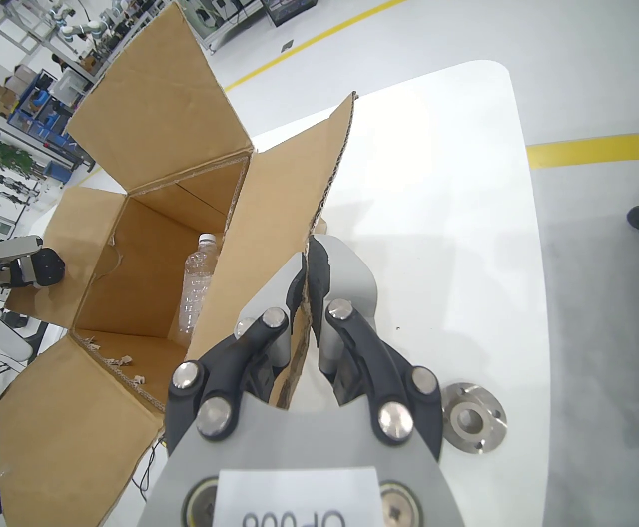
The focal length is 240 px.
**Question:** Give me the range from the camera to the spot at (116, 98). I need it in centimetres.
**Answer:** 23.8 centimetres

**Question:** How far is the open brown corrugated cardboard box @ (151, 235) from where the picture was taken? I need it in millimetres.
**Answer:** 406 millimetres

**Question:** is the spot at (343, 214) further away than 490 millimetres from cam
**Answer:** No

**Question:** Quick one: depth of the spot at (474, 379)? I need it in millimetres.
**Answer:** 202 millimetres

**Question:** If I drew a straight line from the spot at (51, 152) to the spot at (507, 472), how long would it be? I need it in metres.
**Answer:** 6.946 metres

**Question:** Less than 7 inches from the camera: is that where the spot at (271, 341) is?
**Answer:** Yes

